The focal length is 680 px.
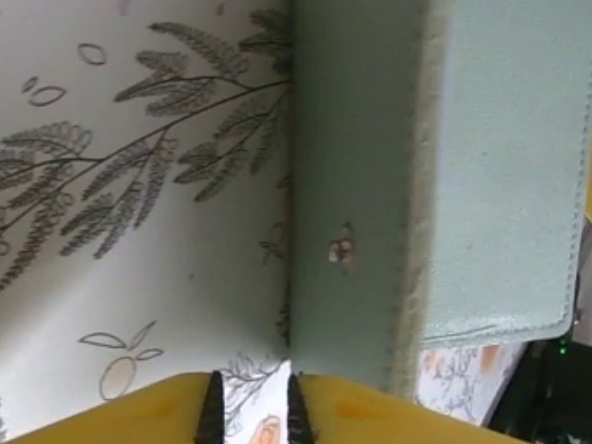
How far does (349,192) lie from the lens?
14.0 cm

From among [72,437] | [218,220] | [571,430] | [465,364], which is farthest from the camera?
[571,430]

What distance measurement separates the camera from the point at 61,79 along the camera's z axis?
3.79 inches

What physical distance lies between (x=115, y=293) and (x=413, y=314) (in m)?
0.056

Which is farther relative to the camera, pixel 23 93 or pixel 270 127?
pixel 270 127

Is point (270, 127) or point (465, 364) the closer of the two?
point (270, 127)

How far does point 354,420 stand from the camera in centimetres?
7.8

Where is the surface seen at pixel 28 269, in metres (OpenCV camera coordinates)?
(-0.040, 0.007, 0.099)

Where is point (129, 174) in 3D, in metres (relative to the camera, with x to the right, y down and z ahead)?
(-0.028, -0.008, 0.113)

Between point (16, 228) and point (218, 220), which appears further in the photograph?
point (218, 220)

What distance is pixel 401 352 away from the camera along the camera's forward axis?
136 millimetres

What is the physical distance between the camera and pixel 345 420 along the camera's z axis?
0.255 ft

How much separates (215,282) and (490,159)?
7.1 centimetres

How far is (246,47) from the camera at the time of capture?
0.435ft

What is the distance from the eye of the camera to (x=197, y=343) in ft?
0.464

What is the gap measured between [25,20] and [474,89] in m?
0.102

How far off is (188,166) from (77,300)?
3.2 cm

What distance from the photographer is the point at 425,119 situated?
0.392ft

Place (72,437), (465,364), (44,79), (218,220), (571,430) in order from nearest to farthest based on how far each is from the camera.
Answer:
1. (72,437)
2. (44,79)
3. (218,220)
4. (465,364)
5. (571,430)

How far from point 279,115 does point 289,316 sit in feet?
0.171

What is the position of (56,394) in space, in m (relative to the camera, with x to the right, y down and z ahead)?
(-0.039, 0.028, 0.111)

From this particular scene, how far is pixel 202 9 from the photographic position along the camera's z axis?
0.391ft

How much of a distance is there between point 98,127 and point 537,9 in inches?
4.12
